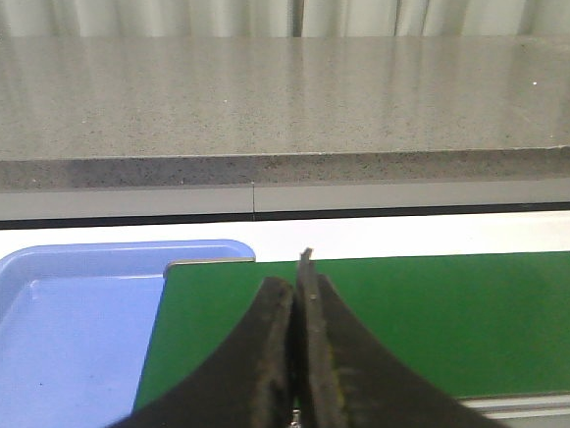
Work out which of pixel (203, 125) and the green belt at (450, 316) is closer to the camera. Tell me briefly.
The green belt at (450, 316), by the look of it.
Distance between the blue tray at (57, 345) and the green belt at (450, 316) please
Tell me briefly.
Looks like 34.1 cm.
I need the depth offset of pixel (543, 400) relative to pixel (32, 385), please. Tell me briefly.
-9.0 cm.
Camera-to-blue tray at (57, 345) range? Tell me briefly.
Roughly 44.3 cm from the viewpoint.
